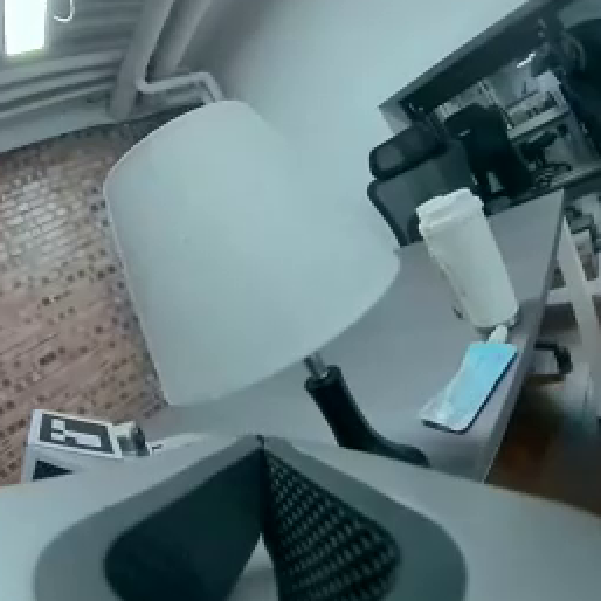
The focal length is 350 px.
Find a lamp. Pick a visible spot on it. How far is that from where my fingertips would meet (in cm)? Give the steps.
Where the fingertips would meet: at (238, 422), depth ~ 10.7 cm
Lamp: at (246, 265), depth ~ 20.8 cm
Ahead = object depth - fingertip depth = 20.8 - 10.7 = 10.1 cm
Right of the fingertips ~ -0.1 cm
Down from the fingertips ~ -4.7 cm
Distance = sqrt(ahead**2 + right**2 + down**2) = sqrt(10.1**2 + (-0.1)**2 + (-4.7)**2) = 11.1 cm
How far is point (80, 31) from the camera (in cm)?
204.6
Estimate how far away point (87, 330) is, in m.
1.974
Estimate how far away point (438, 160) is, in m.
1.511
